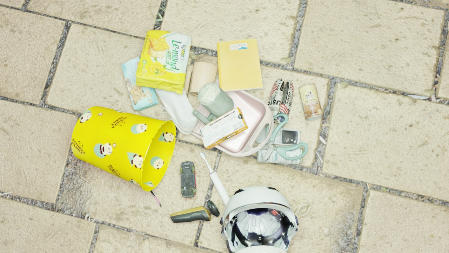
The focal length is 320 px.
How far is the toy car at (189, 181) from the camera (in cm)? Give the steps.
Edges: (187, 161), (189, 197)
Real size parallel to the image plane ≈ 12.2 cm
Apparent size = √((189 − 187)² + (197 − 161)²) = 36 px
Depth = focal length × real size / apparent size = 320 × 12.2 / 36 = 108.4 cm
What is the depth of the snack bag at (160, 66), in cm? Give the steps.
Edges: (170, 31), (158, 89)
Real size parallel to the image plane ≈ 19.8 cm
Apparent size = √((170 − 158)² + (89 − 31)²) = 59 px
Depth = focal length × real size / apparent size = 320 × 19.8 / 59 = 107.4 cm
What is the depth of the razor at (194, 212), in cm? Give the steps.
Edges: (174, 222), (216, 207)
Real size parallel to the image plane ≈ 15.1 cm
Apparent size = √((216 − 174)² + (222 − 207)²) = 45 px
Depth = focal length × real size / apparent size = 320 × 15.1 / 45 = 107.4 cm
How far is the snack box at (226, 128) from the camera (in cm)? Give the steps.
Edges: (201, 139), (243, 117)
Real size parallel to the image plane ≈ 15.0 cm
Apparent size = √((243 − 201)² + (139 − 117)²) = 47 px
Depth = focal length × real size / apparent size = 320 × 15.0 / 47 = 102.1 cm
